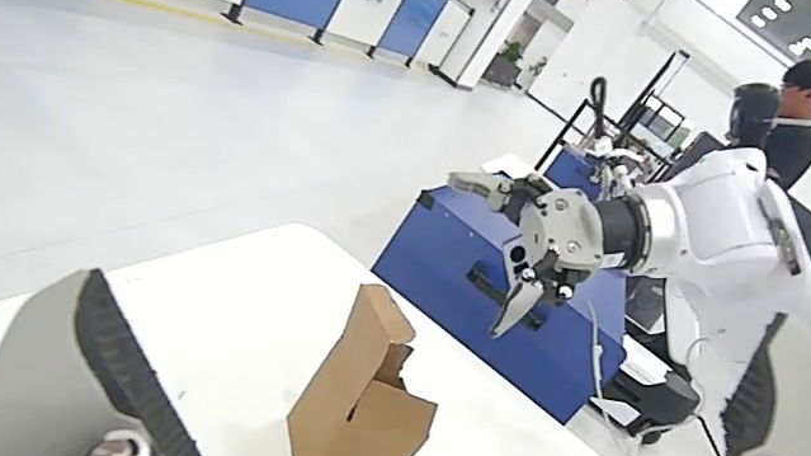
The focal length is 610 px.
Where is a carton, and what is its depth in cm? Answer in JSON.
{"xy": [358, 408], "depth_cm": 46.8}
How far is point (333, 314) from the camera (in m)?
0.758
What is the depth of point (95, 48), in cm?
270.7
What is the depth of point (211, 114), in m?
2.900
